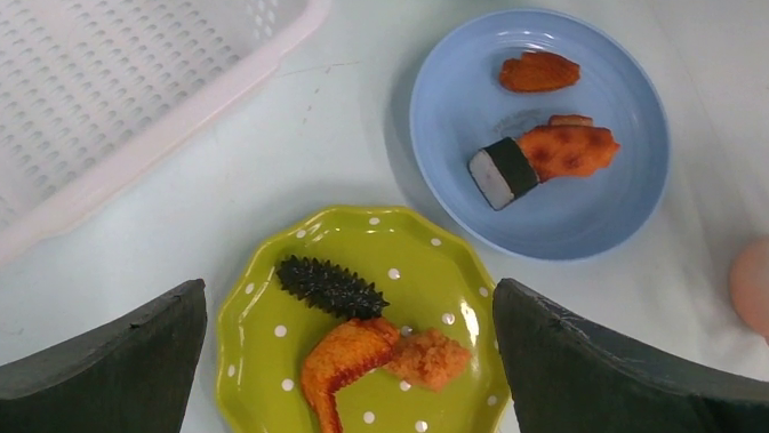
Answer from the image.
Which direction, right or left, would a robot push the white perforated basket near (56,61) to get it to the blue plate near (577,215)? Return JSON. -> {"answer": "right"}
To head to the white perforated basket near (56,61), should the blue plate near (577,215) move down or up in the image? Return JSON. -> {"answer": "up"}
